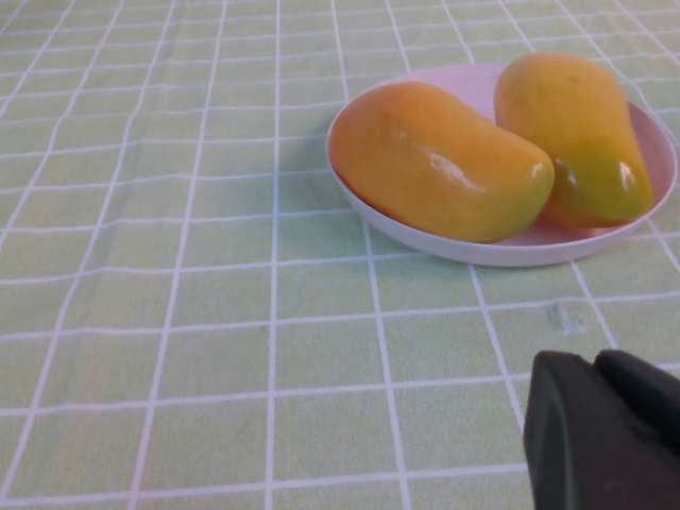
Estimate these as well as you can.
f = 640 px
For the mango-like fruit at (423, 158) to end up at the pink plate at (546, 243), does it shift right or left?
Right.
Can you confirm whether the mango-like fruit at (423, 158) is narrower than 0.1 m?
Yes.
To be placed on the pink plate at (546, 243), does the mango-like fruit at (423, 158) have to go down or up in the frame?
Down.
